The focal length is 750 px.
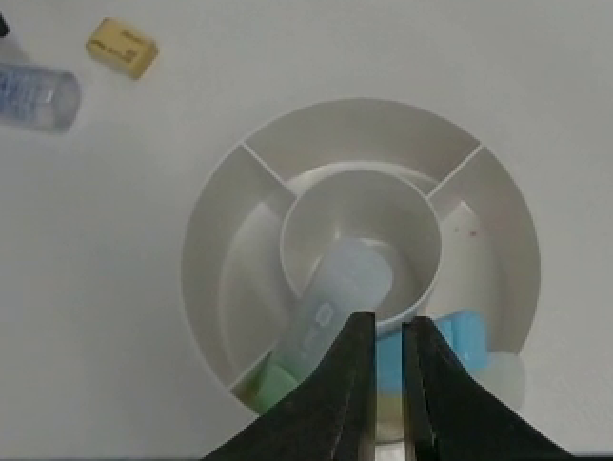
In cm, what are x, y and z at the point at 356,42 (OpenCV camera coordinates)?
(3.0, -10.9, 43.6)

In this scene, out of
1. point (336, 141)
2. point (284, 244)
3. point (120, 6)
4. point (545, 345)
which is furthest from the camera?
point (120, 6)

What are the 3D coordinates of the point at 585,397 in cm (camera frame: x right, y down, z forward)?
(14.2, 8.5, 36.8)

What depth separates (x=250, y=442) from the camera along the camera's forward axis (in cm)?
8.6

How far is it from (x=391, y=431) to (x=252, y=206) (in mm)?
151

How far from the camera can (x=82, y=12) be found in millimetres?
453

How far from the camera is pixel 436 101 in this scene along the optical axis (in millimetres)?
421

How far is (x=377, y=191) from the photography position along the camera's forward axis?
292 millimetres

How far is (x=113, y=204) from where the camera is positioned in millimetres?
416

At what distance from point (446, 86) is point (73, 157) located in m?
0.210

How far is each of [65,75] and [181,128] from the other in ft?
0.217

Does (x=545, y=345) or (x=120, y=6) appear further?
(x=120, y=6)

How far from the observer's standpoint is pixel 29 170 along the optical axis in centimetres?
42.5

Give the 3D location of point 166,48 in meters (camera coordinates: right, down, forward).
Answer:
(-0.079, -0.104, 0.443)

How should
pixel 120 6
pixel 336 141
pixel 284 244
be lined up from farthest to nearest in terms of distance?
pixel 120 6 > pixel 336 141 > pixel 284 244

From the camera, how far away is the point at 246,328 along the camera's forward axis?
36.9cm

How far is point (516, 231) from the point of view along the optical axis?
0.314 metres

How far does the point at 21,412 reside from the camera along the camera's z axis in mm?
387

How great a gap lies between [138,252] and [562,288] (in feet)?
0.737

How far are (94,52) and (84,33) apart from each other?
2.1cm

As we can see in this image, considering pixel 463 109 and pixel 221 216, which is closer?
pixel 221 216

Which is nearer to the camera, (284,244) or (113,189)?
(284,244)

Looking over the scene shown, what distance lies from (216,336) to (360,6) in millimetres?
218
